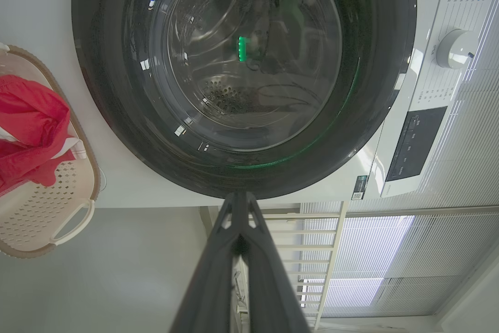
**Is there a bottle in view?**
nope

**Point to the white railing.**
(307, 248)

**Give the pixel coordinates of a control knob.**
(454, 46)

